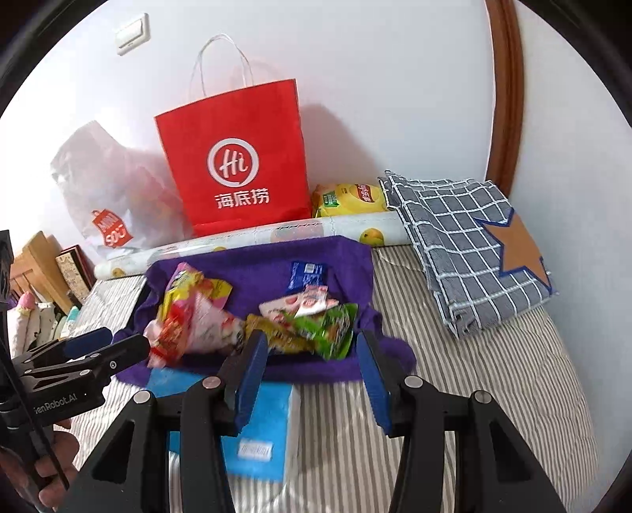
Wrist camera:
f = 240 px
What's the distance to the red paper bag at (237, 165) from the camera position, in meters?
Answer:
0.34 meters
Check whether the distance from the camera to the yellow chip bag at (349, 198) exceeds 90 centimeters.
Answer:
no
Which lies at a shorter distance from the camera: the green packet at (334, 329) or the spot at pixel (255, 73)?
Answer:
the green packet at (334, 329)
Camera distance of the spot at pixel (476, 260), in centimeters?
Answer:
31 centimeters
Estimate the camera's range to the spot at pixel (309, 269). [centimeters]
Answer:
35 centimeters
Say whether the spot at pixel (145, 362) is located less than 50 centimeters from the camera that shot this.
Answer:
yes
